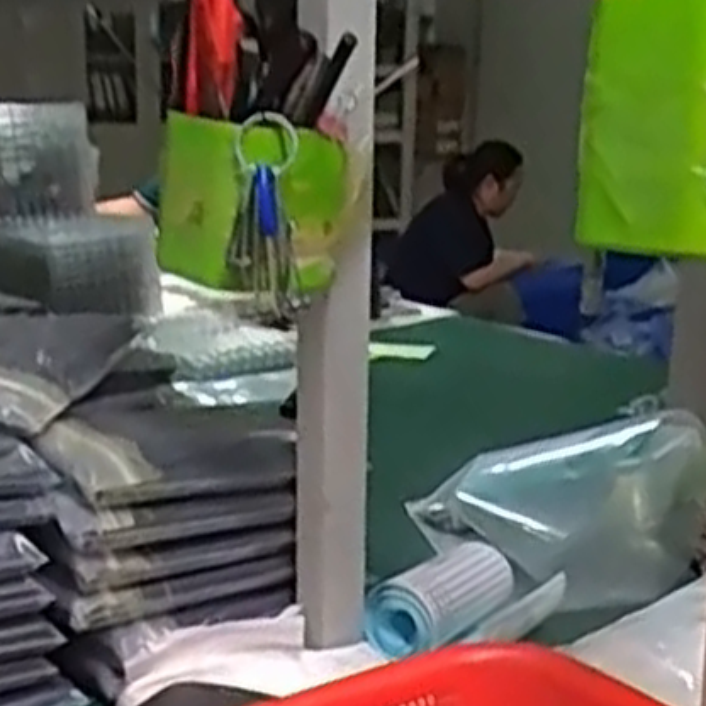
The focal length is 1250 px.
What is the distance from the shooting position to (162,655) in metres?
0.690

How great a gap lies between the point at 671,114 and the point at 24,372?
0.471m

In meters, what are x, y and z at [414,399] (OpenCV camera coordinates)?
(0.083, 0.063, 1.682)

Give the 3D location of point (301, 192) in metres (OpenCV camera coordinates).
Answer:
(-0.026, -0.079, 0.631)

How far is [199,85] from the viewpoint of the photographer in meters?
0.621

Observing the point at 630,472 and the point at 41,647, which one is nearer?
the point at 41,647

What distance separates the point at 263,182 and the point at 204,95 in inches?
2.20

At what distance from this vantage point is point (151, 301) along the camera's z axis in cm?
201.3

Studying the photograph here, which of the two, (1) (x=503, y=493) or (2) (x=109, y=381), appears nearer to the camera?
(2) (x=109, y=381)

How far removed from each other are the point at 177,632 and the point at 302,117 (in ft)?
0.954

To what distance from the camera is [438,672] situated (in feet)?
1.817

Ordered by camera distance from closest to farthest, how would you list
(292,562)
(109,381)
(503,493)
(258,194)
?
1. (258,194)
2. (292,562)
3. (109,381)
4. (503,493)

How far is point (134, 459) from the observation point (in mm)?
709

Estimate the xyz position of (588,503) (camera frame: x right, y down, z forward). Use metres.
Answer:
(0.166, 0.106, 0.881)

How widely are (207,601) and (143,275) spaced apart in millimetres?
1287

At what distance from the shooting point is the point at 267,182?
23.94 inches

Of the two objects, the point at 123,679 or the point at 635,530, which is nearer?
the point at 123,679

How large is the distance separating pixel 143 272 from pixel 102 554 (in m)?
1.326

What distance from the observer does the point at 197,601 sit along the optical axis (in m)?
0.726

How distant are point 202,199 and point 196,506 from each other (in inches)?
7.12

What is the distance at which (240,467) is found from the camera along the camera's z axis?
0.727 meters

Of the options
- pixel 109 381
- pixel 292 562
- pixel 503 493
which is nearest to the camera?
pixel 292 562

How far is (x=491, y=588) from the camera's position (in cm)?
78.7
